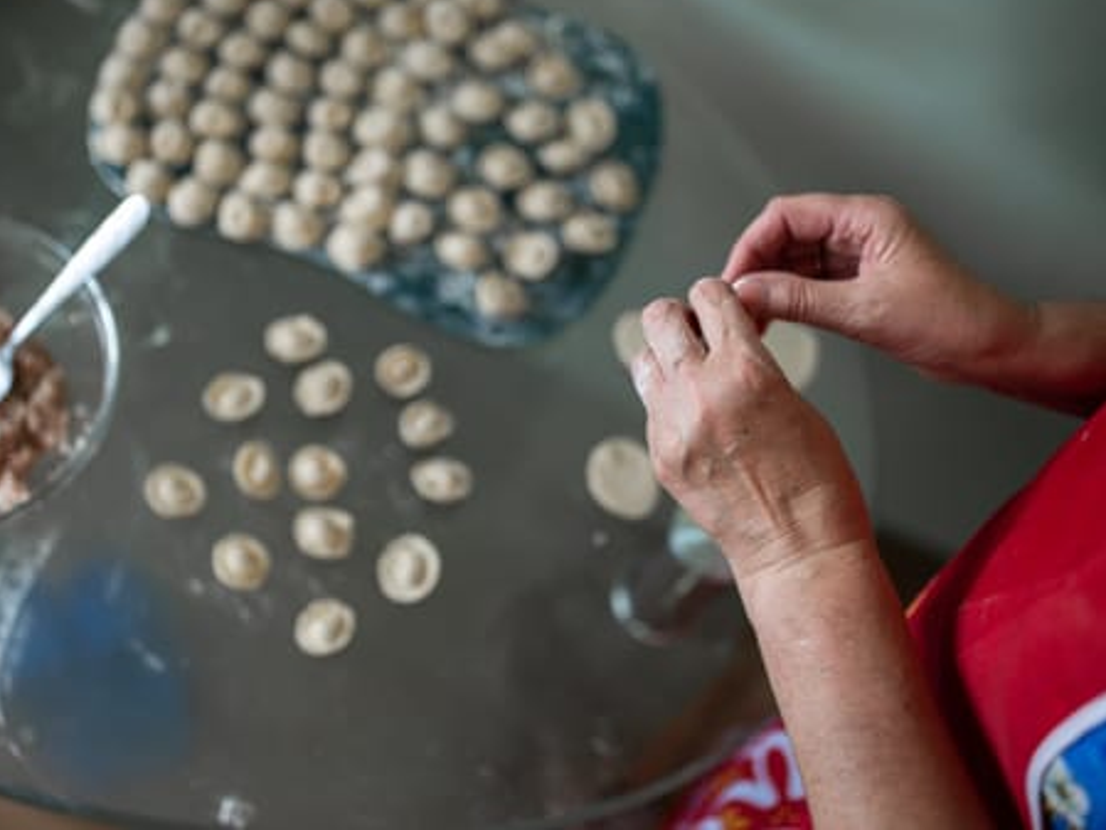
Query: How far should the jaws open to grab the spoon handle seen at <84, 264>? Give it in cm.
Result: Approximately 1.6 cm.
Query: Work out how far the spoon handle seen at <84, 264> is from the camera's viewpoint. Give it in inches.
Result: Approximately 40.8 in.
